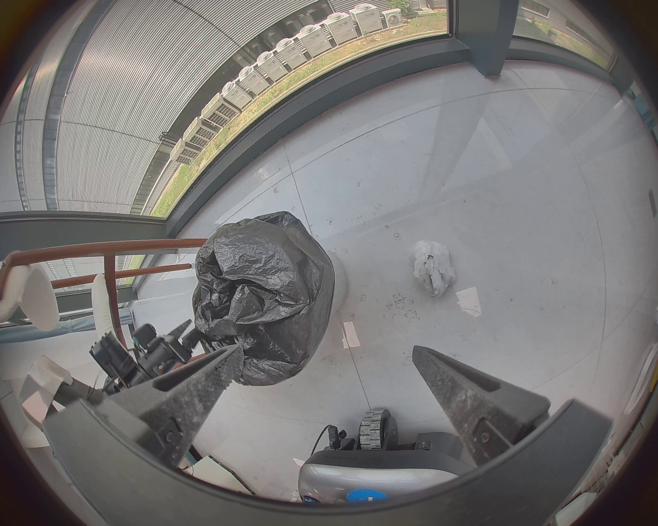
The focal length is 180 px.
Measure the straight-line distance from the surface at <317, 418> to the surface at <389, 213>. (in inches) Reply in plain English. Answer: It's about 26.7 inches.
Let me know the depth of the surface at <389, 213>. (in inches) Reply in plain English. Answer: It's roughly 15.0 inches from the lens.
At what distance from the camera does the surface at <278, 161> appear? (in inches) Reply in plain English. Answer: Somewhere near 19.3 inches.
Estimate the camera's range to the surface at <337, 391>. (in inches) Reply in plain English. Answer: Looks like 18.1 inches.
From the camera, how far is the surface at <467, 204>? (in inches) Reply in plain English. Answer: Depth: 12.3 inches.
